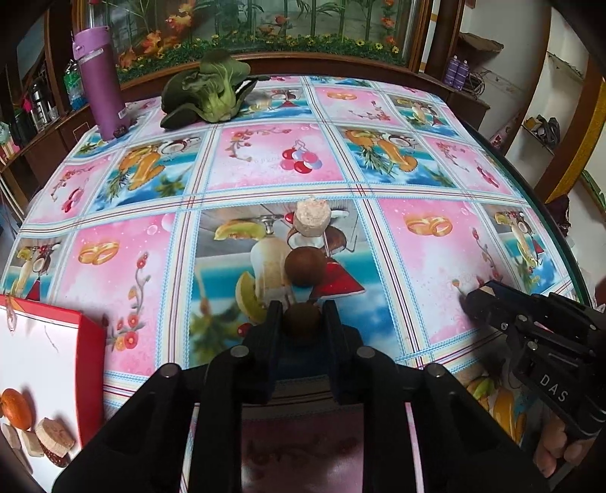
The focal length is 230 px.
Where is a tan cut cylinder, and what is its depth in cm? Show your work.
Location: (313, 218)
Endpoints: (307, 237), (316, 198)
Size in pixels = √((316 − 307)² + (237 − 198)²) = 40 px
Physical size ≈ 2.6 cm
Depth = focal length × physical size ÷ size in pixels = 230 × 2.6 ÷ 40 = 14.9 cm
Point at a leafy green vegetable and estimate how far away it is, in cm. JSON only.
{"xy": [206, 93], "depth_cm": 21.4}
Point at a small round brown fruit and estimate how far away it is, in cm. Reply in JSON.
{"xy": [302, 321], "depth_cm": 10.5}
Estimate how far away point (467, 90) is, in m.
0.88
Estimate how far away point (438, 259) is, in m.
0.15
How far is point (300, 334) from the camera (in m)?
0.10
